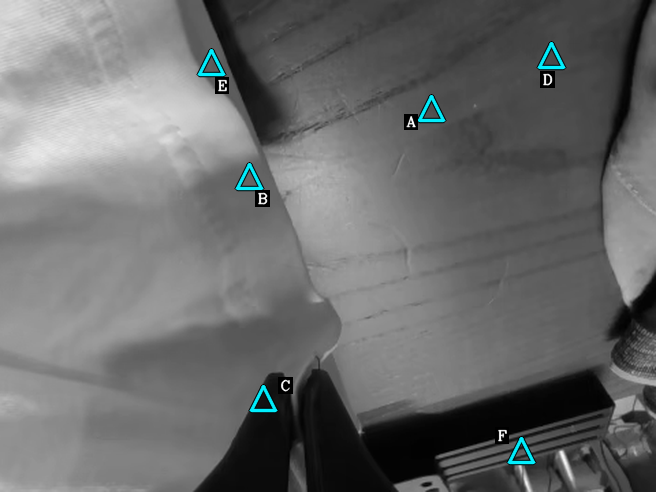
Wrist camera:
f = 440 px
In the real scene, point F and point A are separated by 24.0 centimetres, point to point.
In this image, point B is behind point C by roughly 4.2 centimetres.
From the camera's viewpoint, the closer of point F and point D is point D.
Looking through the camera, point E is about 9.6 centimetres away.
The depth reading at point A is 11.6 centimetres.
